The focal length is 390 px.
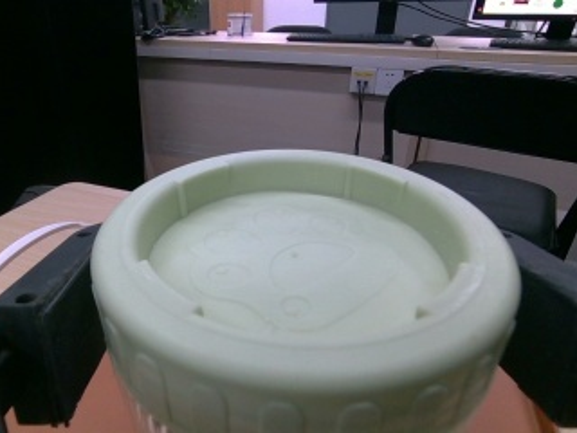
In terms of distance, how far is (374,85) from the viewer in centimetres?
134.5

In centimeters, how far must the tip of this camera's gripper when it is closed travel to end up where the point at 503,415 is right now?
25.7

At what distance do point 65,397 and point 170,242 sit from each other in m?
0.036

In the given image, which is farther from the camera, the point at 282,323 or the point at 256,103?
the point at 256,103

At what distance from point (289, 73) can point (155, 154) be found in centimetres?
73.3

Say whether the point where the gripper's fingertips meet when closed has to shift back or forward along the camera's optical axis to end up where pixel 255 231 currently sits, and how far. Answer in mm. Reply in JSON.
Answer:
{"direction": "back", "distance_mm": 22}

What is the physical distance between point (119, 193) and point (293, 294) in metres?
0.519

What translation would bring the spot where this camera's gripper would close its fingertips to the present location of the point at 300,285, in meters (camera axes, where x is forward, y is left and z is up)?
(-0.034, -0.004, -0.006)

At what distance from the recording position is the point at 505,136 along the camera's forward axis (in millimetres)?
851

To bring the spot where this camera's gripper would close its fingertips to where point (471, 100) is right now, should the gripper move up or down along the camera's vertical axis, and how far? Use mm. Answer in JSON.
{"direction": "up", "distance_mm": 240}

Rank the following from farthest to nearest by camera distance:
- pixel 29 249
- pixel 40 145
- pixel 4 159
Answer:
pixel 40 145 > pixel 4 159 > pixel 29 249

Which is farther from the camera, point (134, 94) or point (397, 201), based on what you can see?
point (134, 94)

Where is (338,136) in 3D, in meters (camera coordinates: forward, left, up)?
(1.460, -0.178, 0.295)

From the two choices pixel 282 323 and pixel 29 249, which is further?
pixel 29 249

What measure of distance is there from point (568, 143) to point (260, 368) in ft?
3.111

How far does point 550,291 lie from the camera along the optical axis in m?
0.073

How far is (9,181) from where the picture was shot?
1.213 m

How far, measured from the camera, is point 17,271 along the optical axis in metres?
0.363

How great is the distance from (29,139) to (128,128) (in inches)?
13.75

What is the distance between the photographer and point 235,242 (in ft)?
0.288

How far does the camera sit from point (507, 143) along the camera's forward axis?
862 millimetres

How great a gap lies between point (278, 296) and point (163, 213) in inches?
1.30

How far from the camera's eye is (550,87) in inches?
28.99

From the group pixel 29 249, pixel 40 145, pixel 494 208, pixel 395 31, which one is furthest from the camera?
pixel 395 31

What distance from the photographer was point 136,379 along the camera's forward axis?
58mm

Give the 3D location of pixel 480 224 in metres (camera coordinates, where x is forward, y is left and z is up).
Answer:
(0.081, -0.037, -0.002)

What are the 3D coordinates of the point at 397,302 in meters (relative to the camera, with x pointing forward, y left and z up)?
(0.077, -0.021, -0.016)
